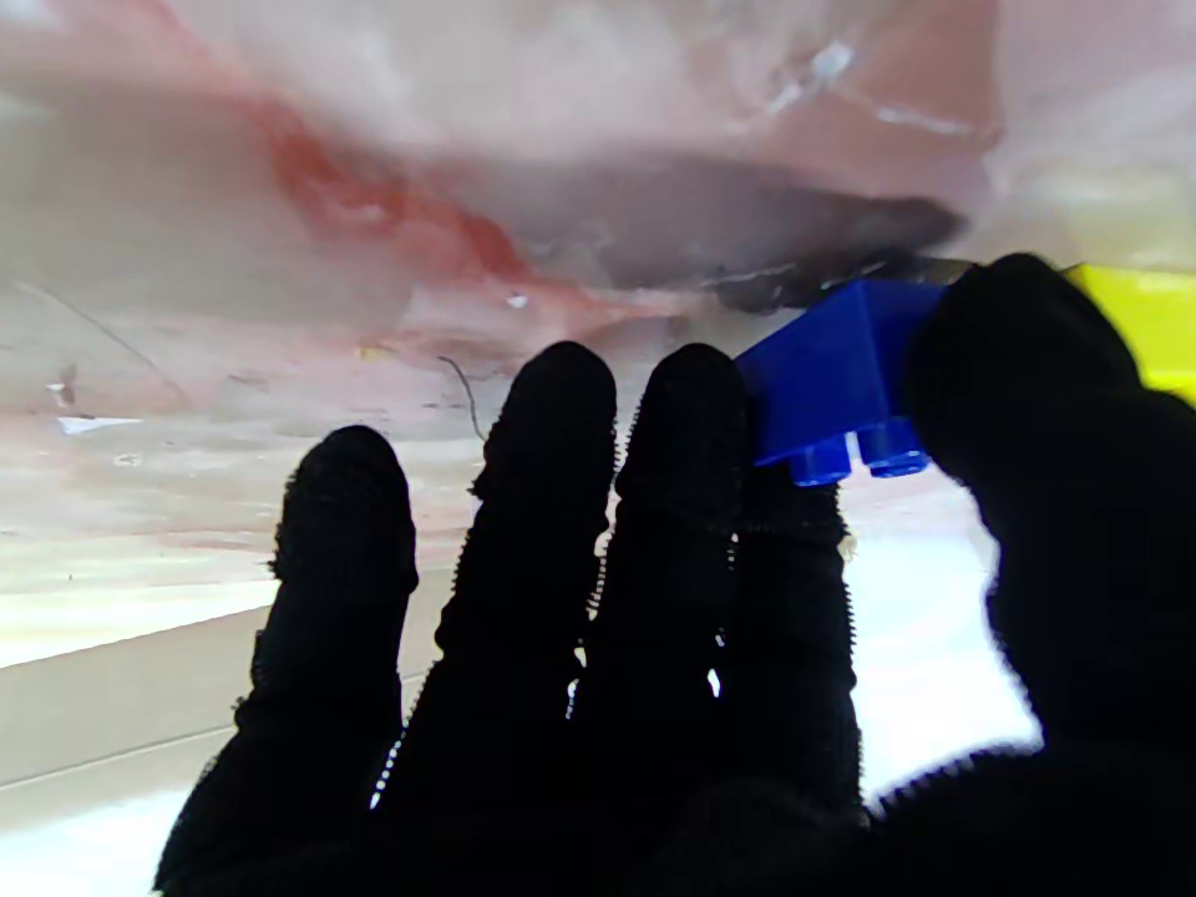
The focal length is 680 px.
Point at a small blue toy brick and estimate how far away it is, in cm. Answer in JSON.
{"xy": [821, 371], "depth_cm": 10.0}
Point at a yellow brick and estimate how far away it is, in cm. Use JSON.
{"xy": [1164, 309], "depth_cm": 11.3}
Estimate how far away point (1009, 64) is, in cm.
6.6
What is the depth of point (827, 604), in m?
0.115
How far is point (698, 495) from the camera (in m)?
0.101
